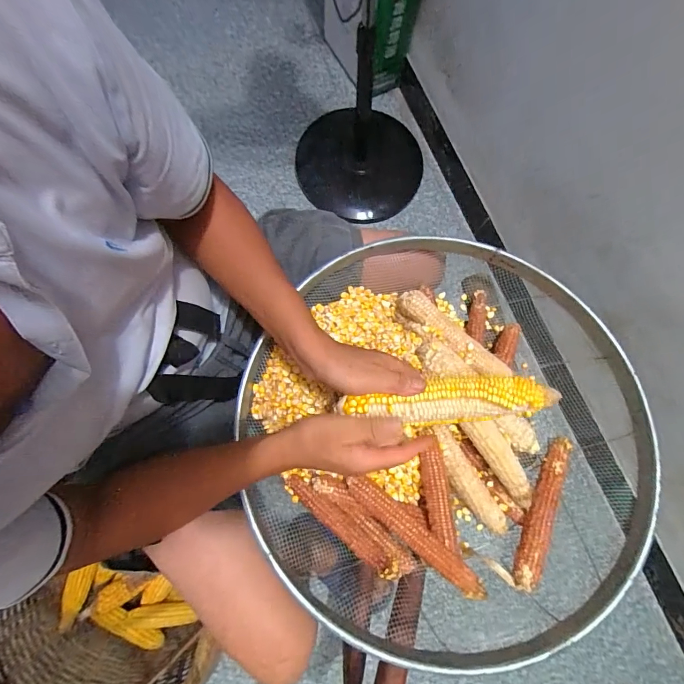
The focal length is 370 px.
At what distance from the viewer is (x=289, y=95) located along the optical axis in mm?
1060

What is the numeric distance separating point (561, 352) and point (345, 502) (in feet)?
1.242

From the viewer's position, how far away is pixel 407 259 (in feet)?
1.818

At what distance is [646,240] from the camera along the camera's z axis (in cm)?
62.9

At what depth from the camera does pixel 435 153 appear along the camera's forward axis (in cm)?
105.2

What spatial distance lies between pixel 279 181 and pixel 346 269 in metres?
0.618

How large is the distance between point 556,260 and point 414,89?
2.021ft

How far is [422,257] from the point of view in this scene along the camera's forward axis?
55.6 centimetres

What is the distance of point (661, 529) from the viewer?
2.499ft

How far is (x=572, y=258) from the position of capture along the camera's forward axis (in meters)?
0.728

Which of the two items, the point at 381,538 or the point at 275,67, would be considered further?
the point at 275,67

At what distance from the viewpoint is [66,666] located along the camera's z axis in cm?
65.6

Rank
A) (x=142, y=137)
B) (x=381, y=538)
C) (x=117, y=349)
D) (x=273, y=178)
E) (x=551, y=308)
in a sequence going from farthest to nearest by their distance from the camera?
(x=273, y=178), (x=551, y=308), (x=381, y=538), (x=117, y=349), (x=142, y=137)

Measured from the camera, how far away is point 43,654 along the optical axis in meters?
0.643

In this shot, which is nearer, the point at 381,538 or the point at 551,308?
the point at 381,538

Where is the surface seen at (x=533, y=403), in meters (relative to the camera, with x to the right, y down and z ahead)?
(0.203, 0.065, 0.392)

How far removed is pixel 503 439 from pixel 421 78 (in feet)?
3.107

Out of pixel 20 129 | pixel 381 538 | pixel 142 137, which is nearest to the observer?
pixel 20 129

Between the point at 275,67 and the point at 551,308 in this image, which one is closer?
the point at 551,308

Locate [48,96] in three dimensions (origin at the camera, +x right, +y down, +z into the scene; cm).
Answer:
(-13.9, -11.6, 17.6)

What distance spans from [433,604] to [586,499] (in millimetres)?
449

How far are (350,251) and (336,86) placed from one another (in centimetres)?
82.6

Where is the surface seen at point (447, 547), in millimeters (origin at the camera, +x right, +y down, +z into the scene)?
(128, 249, 449)
